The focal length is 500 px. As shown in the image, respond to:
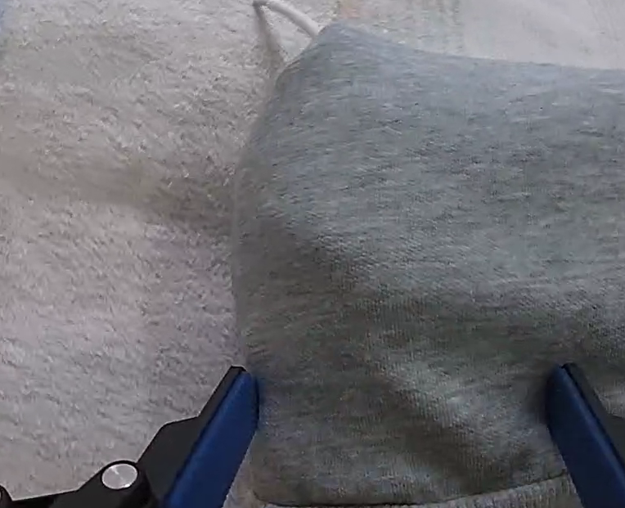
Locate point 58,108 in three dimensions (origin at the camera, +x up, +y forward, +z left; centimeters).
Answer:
(5.7, 17.8, 10.5)

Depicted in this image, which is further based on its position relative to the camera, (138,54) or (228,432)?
(138,54)

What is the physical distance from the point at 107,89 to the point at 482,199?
0.152m

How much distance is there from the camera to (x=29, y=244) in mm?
166

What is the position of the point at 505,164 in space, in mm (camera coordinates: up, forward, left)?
(23, 121, -49)

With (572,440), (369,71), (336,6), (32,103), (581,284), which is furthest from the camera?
(336,6)

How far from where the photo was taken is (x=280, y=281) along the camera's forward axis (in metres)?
0.122

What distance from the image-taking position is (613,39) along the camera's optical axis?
10.34 inches

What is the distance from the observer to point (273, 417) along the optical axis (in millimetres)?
119

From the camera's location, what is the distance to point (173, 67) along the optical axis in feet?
0.634

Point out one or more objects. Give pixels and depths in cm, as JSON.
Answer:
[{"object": "bedsheet", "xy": [35, 211], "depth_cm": 16.9}, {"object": "grey hoodie", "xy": [509, 229], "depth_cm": 11.7}]

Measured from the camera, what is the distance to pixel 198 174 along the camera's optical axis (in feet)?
0.611

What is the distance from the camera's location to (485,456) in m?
0.107

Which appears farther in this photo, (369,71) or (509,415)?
(369,71)

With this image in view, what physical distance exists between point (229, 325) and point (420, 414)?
0.087 meters

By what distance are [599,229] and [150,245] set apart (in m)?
0.147

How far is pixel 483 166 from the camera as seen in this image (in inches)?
4.78

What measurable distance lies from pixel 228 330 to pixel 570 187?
122 millimetres
